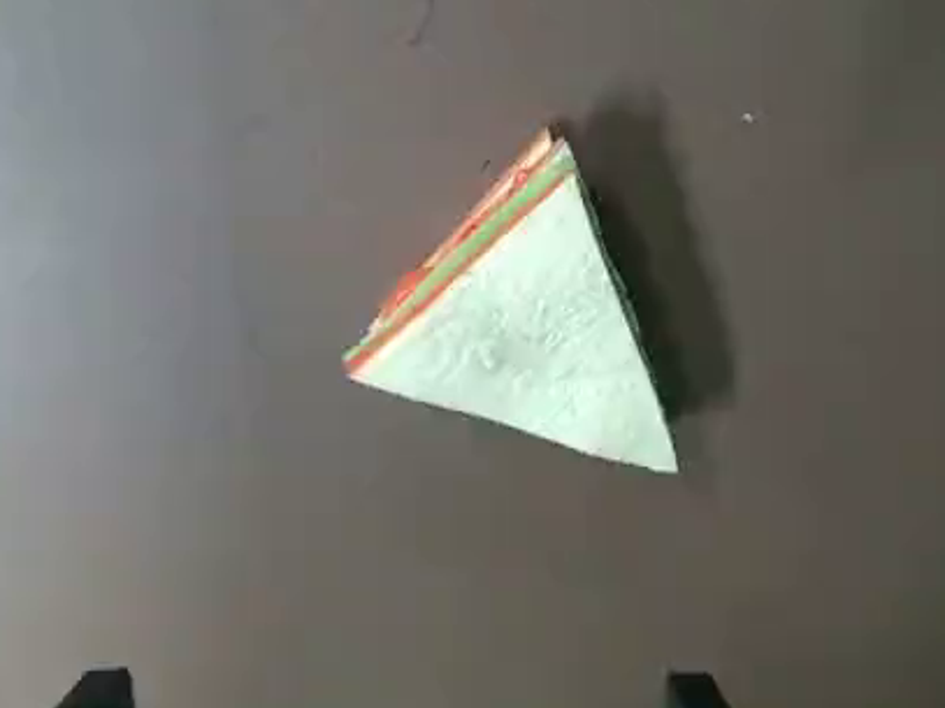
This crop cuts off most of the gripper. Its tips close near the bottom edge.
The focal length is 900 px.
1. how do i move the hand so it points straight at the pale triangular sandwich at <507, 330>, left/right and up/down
1.1 inches right / 1.8 inches up.
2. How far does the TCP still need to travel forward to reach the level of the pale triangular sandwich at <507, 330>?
7.7 inches.
